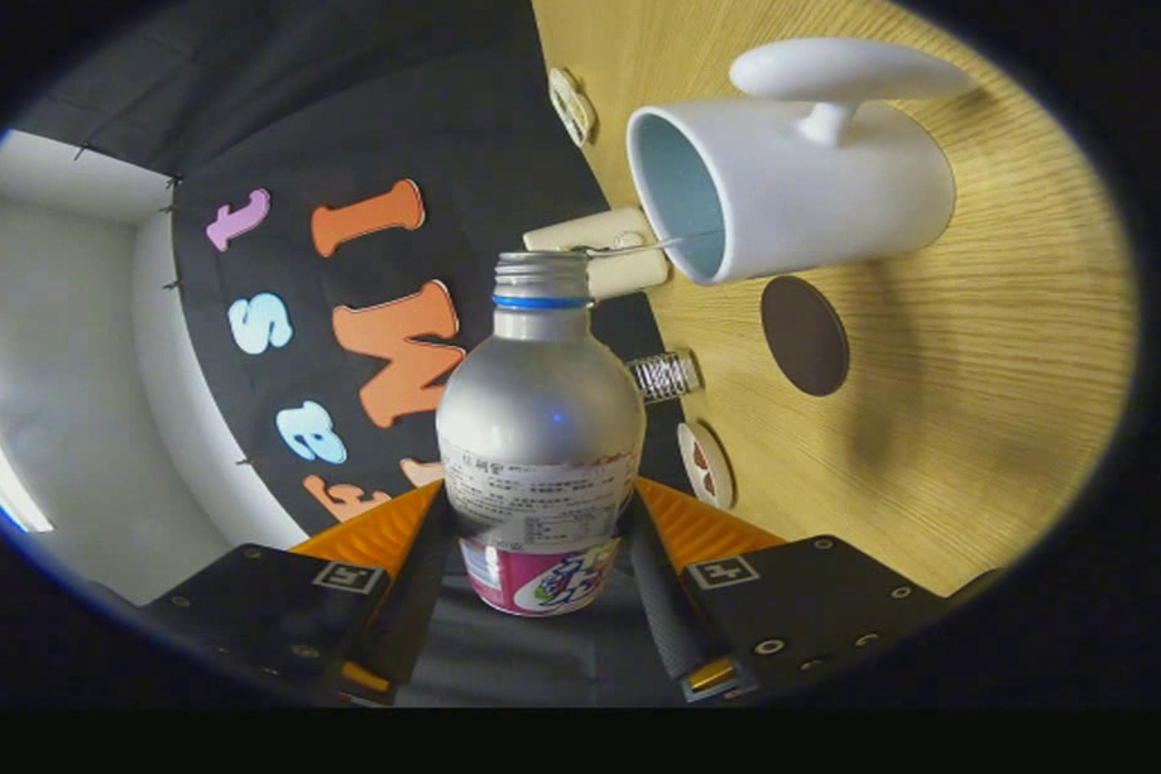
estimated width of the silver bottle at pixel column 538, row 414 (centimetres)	5.7
